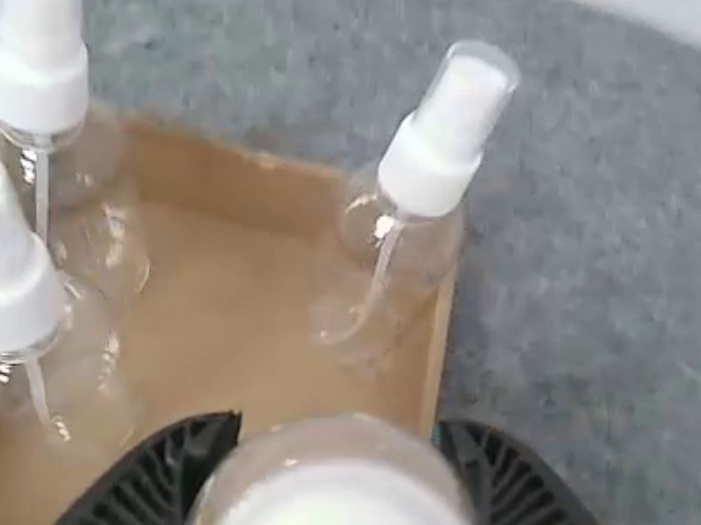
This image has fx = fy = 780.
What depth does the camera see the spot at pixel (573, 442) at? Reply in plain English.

Depth: 338 millimetres.

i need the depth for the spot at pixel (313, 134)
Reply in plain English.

It's roughly 390 millimetres from the lens.

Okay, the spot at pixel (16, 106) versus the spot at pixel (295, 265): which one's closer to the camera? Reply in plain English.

the spot at pixel (16, 106)

